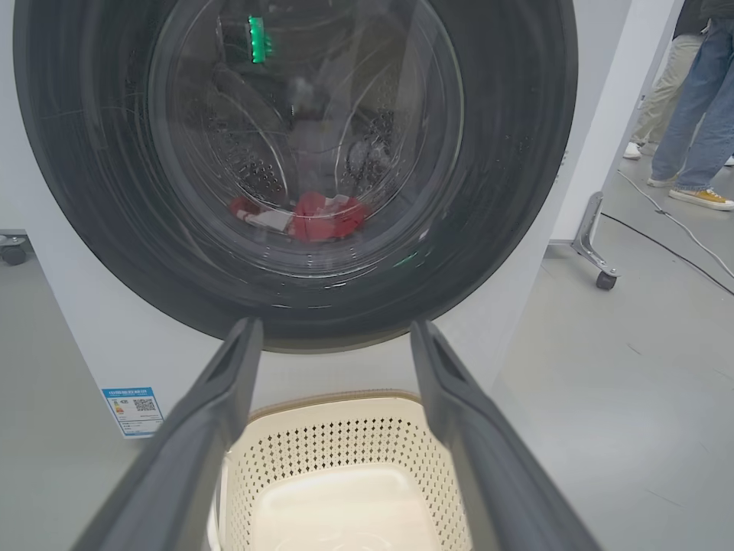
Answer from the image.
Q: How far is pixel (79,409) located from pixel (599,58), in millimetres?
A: 834 mm
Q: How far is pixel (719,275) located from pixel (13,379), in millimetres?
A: 1783 mm
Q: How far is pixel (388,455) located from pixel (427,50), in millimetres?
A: 504 mm
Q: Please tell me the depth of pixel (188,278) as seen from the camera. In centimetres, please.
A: 36.1 cm
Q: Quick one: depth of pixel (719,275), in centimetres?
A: 114.0 cm
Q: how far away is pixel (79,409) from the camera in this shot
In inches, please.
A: 22.5 in
